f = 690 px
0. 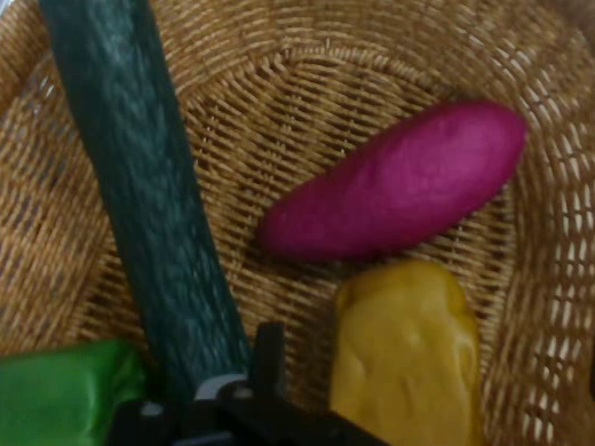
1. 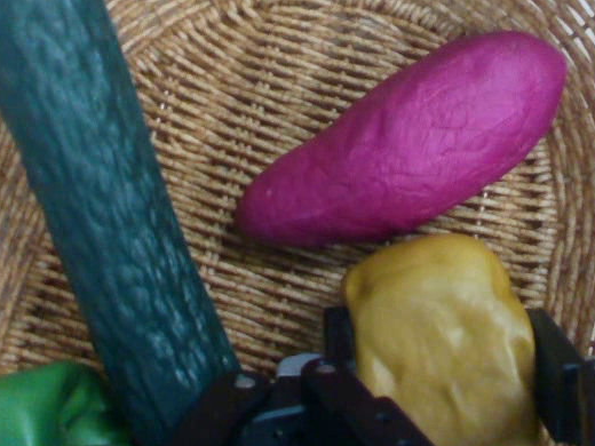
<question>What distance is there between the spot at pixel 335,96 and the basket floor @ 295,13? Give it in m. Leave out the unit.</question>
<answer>0.037</answer>
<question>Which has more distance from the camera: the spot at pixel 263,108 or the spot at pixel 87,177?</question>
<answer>spot at pixel 263,108</answer>
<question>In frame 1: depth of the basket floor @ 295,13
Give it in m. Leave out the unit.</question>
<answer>0.265</answer>
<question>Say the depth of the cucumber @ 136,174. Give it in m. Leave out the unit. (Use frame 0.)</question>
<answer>0.235</answer>
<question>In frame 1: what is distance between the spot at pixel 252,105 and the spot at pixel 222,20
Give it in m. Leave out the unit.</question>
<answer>0.036</answer>
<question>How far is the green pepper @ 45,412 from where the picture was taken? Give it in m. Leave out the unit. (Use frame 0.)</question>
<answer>0.239</answer>
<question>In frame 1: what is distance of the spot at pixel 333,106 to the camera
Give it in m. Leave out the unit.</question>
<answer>0.256</answer>
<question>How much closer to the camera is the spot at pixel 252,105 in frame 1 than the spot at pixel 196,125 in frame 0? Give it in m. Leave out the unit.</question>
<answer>0.065</answer>
